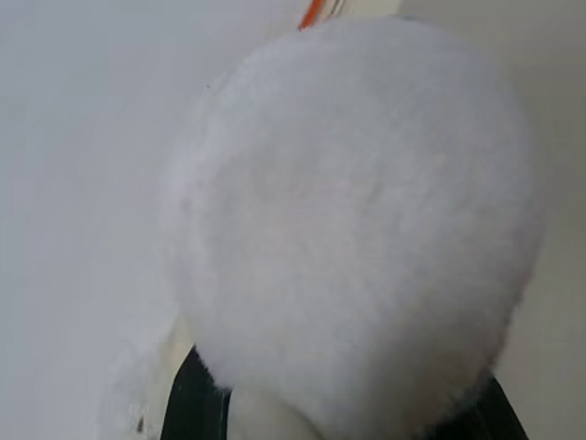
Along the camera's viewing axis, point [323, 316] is seventy-one millimetres out.
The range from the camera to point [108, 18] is four hundred ninety-eight millimetres.
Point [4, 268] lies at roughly five hundred thirty-seven millimetres from the camera.
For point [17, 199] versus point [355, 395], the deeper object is point [17, 199].
